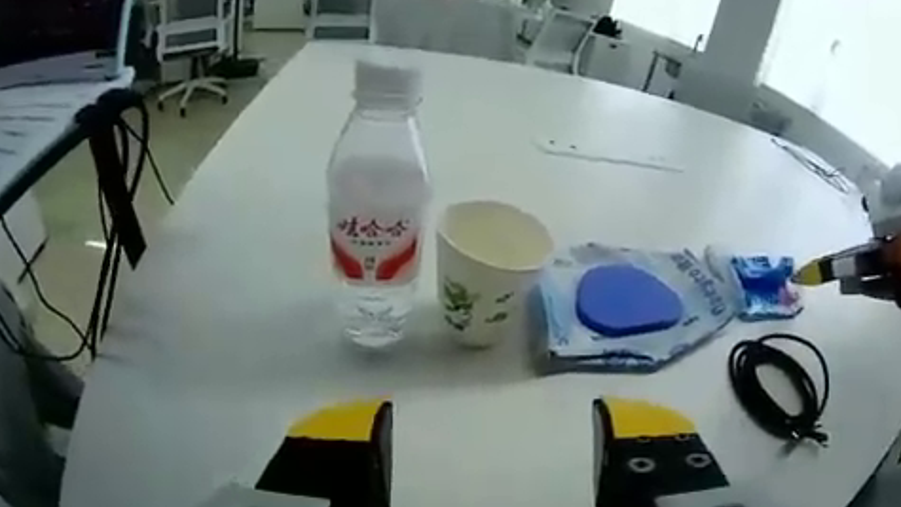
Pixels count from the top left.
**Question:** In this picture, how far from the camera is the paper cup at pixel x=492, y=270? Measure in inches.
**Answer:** 8.7

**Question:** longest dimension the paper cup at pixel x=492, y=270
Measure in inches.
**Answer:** 3.8

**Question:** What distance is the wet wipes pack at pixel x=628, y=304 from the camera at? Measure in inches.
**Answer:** 12.7

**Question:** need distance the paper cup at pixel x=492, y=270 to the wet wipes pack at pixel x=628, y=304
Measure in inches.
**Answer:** 6.3

